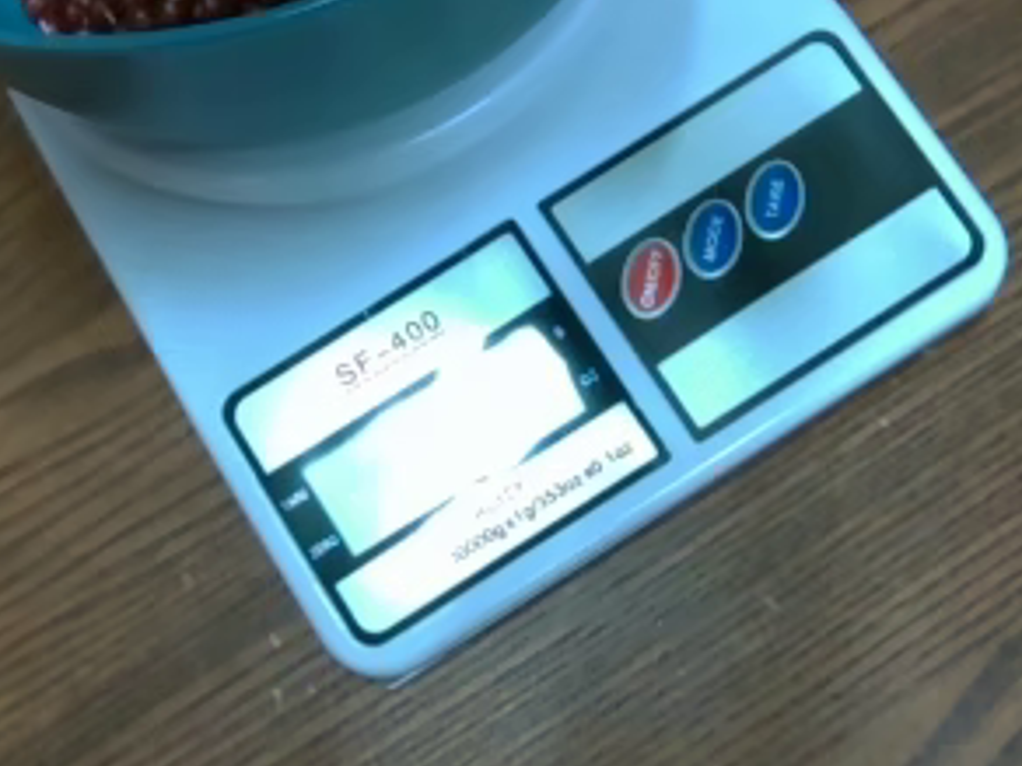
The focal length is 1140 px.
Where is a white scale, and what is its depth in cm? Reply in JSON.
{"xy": [502, 306], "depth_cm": 21.9}
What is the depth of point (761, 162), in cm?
22.1
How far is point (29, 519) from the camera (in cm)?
23.9
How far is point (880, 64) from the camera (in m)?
0.22
